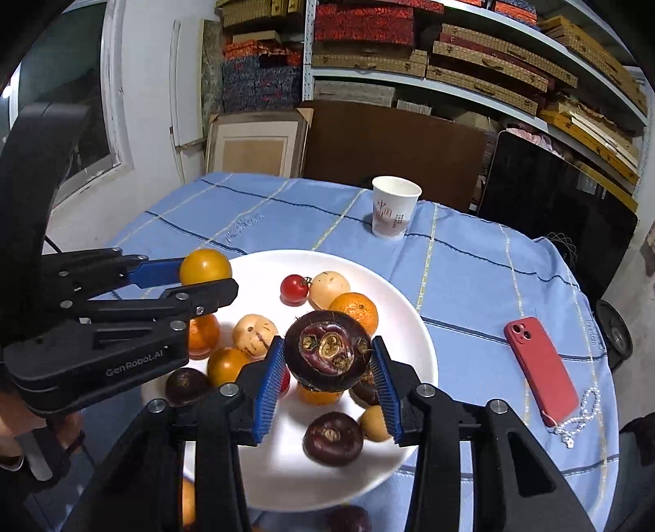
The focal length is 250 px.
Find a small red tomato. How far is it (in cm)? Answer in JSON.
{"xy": [294, 289], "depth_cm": 25.0}
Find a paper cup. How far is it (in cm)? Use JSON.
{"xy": [394, 194], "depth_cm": 31.5}
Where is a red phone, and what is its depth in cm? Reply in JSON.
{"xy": [524, 333], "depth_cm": 23.9}
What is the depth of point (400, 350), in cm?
21.7
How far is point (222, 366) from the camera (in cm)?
17.1
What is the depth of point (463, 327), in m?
0.258
